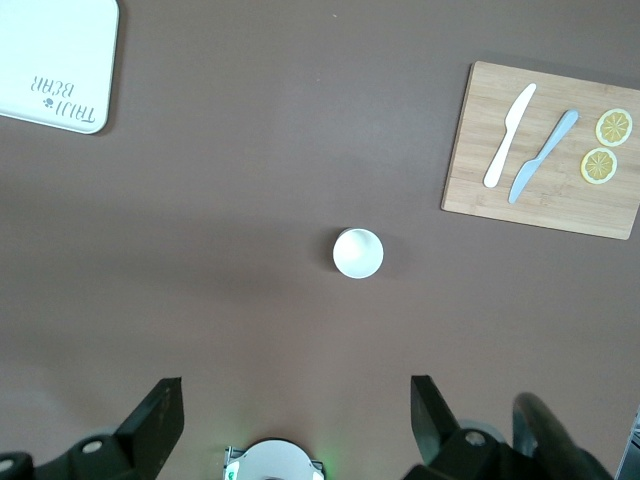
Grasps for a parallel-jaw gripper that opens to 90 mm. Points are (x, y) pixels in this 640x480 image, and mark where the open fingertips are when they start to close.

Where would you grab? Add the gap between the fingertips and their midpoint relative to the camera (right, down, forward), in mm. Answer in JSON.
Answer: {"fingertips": [[330, 261], [382, 237]], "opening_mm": 90, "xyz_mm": [54, 13, 617]}

